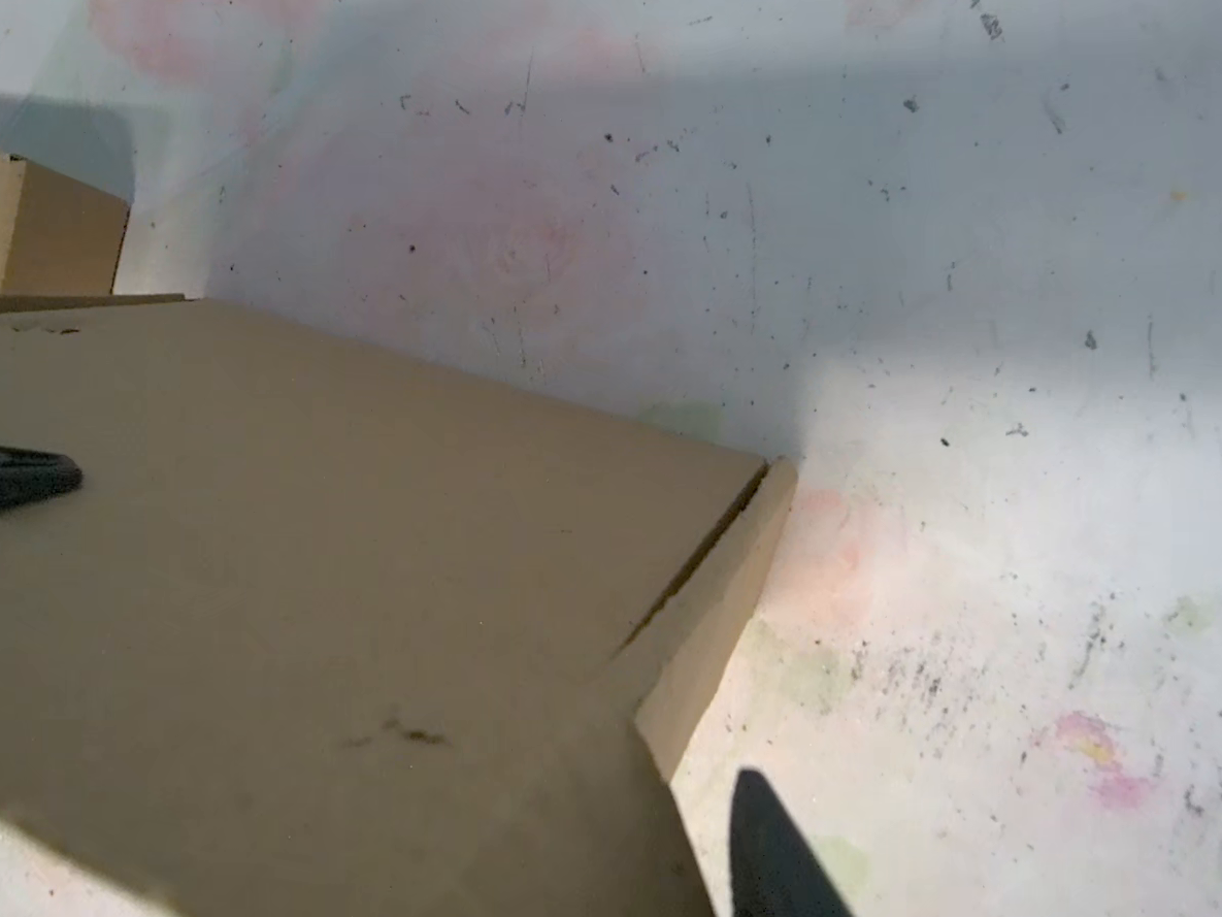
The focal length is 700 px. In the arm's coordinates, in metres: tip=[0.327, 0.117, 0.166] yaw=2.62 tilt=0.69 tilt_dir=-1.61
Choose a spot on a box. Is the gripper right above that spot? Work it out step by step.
Box: at (284, 565)
Where the gripper would land: (751, 626)
Gap right in the picture ≈ -0.069 m
Gap up in the picture ≈ 0.027 m
Picture right, in the arm's axes = (cos(yaw), sin(yaw)) = (cos(2.62), sin(2.62)) = (-0.867, 0.498)
Picture up, in the arm's axes = (-sin(yaw), cos(yaw)) = (-0.498, -0.867)
Move = gap right * picture right + gap up * picture up = -0.069 * (-0.867, 0.498) + 0.027 * (-0.498, -0.867) = (0.046, -0.058) m
Goal = tip + move = (0.327, 0.117) + (0.046, -0.058) = (0.373, 0.059) m
Distance to move = sqrt(0.046^2 + (-0.058)^2) = 0.074 m
Lined up (within 0.02 m)? 0.074 >= 0.02, so no
